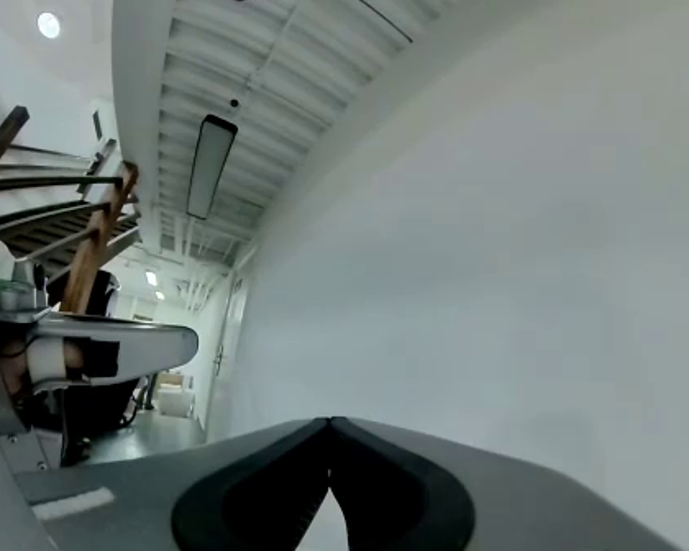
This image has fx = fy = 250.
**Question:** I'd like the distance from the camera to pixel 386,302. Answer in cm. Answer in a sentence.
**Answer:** From the viewpoint of this photo, pixel 386,302 is 62.2 centimetres away.

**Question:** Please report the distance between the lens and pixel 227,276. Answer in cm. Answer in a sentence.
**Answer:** The distance between the lens and pixel 227,276 is 345.4 centimetres.

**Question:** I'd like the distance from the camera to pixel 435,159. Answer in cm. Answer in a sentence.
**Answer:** In this image, the depth of pixel 435,159 is roughly 62.1 centimetres.

